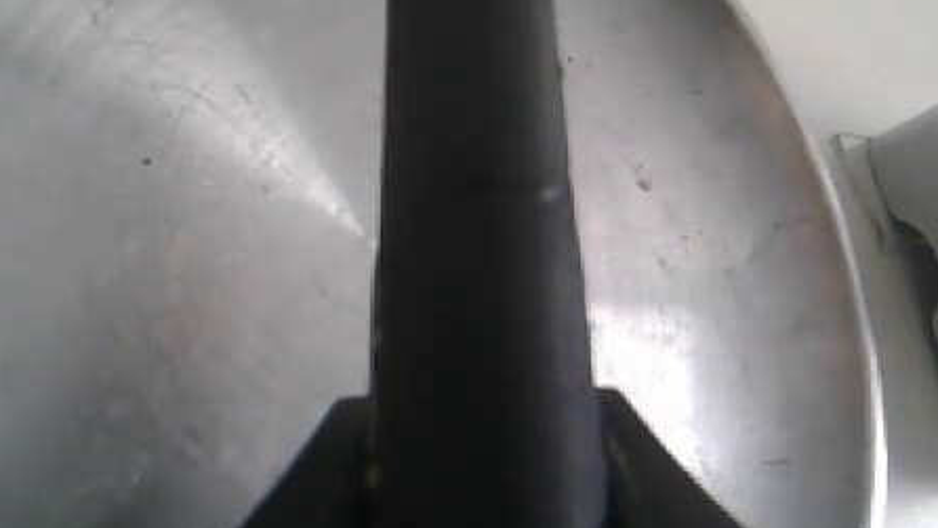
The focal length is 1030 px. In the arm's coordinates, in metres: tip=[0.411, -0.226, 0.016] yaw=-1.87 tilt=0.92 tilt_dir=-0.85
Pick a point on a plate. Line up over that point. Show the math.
Plate: at (110, 257)
Spot straight below the gripper: (331, 492)
Gap right in the picture ≈ -0.034 m
Gap up in the picture ≈ 0.029 m
Picture right, in the arm's axes = (cos(yaw), sin(yaw)) = (cos(-1.87), sin(-1.87)) = (-0.295, -0.956)
Picture up, in the arm's axes = (-sin(yaw), cos(yaw)) = (0.956, -0.295)
Move = gap right · picture right + gap up · picture up = -0.034 · (-0.295, -0.956) + 0.029 · (0.956, -0.295) = (0.038, 0.024) m
New position = tip + move = (0.411, -0.226) + (0.038, 0.024) = (0.449, -0.202) m
Length of the move = √(0.038² + 0.024²) = 0.045 m
Already lined up (within 0.02 m)? 0.045 ≥ 0.02, so no
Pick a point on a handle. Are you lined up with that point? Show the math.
Handle: at (480, 213)
Spot straight below the gripper: (331, 492)
Gap right in the picture ≈ -0.020 m (measured parallel to the ground, though from here the point appears right of the landing spot)
Gap up in the picture ≈ 0.018 m
Picture right, in the arm's axes = (cos(yaw), sin(yaw)) = (cos(-1.87), sin(-1.87)) = (-0.295, -0.956)
Picture up, in the arm's axes = (-sin(yaw), cos(yaw)) = (0.956, -0.295)
Move = gap right · picture right + gap up · picture up = -0.020 · (-0.295, -0.956) + 0.018 · (0.956, -0.295) = (0.023, 0.014) m
New position = tip + move = (0.411, -0.226) + (0.023, 0.014) = (0.434, -0.212) m
Length of the move = √(0.023² + 0.014²) = 0.027 m
Lined up (within 0.02 m)? 0.027 ≥ 0.02, so no
